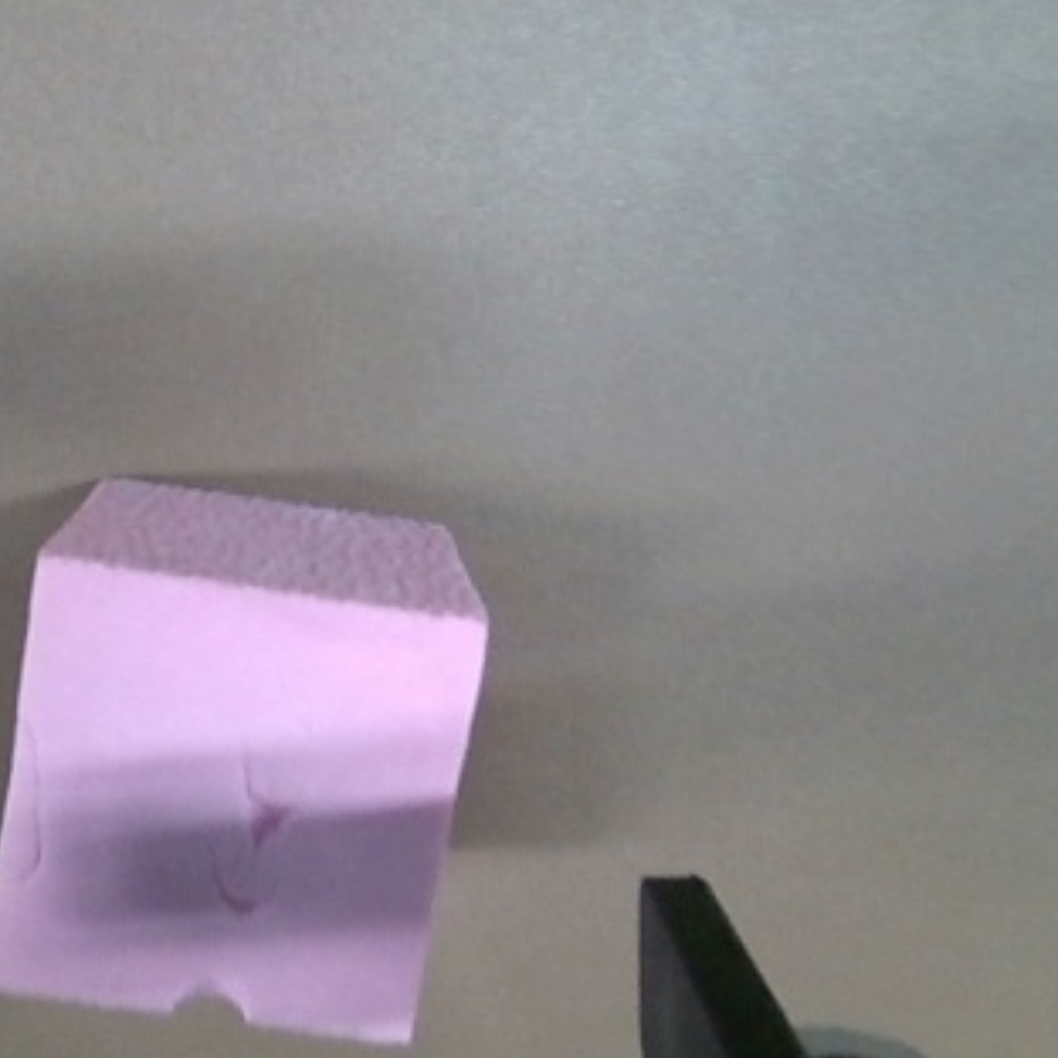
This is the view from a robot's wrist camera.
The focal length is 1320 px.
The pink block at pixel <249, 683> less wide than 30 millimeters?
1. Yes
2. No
2
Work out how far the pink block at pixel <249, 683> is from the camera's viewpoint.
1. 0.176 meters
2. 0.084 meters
1
